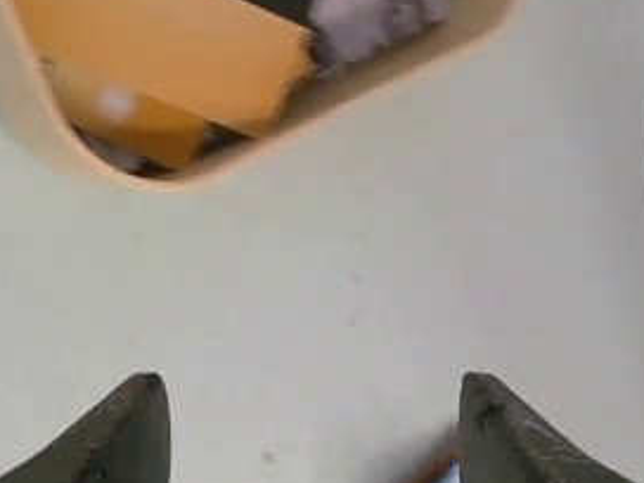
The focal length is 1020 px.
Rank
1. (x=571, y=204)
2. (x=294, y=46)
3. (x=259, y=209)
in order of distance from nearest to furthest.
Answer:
(x=294, y=46), (x=259, y=209), (x=571, y=204)

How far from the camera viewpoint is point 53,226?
0.988 ft

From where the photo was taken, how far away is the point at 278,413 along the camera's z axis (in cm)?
35.1

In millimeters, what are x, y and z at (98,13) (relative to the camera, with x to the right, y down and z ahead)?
(-60, -61, 273)

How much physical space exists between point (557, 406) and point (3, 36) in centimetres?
28.8

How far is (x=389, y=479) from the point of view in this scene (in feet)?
1.258

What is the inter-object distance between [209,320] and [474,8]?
14.5 cm

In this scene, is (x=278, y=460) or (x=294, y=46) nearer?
(x=294, y=46)

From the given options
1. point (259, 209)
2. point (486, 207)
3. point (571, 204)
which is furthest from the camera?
point (571, 204)

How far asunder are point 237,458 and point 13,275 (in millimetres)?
100

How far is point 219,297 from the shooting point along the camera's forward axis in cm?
33.6

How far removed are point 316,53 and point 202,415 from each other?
125 millimetres

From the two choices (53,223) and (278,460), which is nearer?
(53,223)

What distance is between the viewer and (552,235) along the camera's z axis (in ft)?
1.424

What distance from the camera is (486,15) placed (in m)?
0.359

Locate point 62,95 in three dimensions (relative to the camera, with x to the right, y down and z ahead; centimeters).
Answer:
(-7.0, -3.9, 27.8)

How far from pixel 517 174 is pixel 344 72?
0.108m

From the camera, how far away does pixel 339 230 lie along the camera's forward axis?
0.365 m

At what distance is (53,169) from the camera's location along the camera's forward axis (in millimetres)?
300

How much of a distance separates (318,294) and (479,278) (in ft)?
0.265

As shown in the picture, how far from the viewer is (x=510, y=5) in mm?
354

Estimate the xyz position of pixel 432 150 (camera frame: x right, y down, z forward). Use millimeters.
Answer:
(42, -35, 391)
